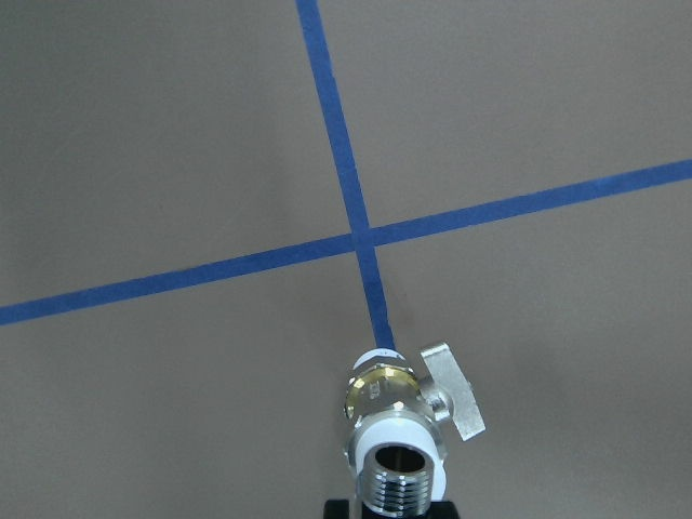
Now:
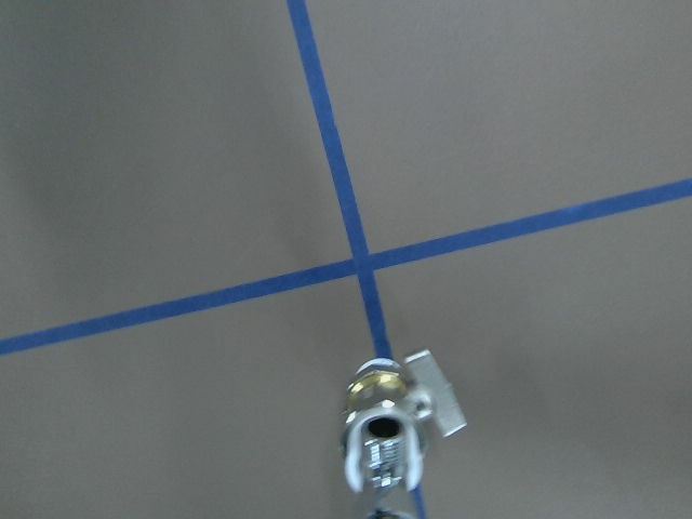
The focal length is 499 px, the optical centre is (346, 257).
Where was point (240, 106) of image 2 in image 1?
[222, 49]
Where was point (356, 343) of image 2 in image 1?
[354, 330]
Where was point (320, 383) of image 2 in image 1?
[311, 374]
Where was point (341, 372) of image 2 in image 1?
[338, 364]
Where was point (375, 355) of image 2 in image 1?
[376, 344]
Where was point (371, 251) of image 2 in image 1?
[372, 225]
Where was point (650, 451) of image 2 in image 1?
[672, 451]
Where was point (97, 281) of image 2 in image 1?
[51, 255]
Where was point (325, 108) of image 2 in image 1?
[323, 55]
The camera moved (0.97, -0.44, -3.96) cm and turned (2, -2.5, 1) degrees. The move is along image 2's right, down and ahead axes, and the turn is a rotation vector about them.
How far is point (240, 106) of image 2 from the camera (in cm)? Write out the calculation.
In image 1: (222, 49)
Lens distortion: small
Corrected for the turn = (222, 49) rotated by (-2, 2.5, -1) degrees = (243, 73)
Disparity in y = 73 - 106 = -33 px
Pixels from centre = 73 - 257 = -184 px
Depth = (focal length · move down - pixels from centre · move ahead) / disparity = (499 · (-0.44) - (-184) · (-3.96)) / (-33) = (-219.56 - 728.64) / (-33) = -948.2 / (-33) = 28.7 cm
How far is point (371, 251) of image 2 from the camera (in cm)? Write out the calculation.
In image 1: (372, 225)
Lens distortion: small
Corrected for the turn = (372, 225) rotated by (-2, 2.5, -1) degrees = (393, 242)
Disparity in x = 393 - 371 = 22 px
Pixels from centre = 393 - 346 = 47 px
Depth = (focal length · move right - pixels from centre · move ahead) / disparity = (499 · 0.97 - 47 · (-3.96)) / 22 = (484.03 - (-186.12)) / 22 = 670.15 / 22 = 30.5 cm
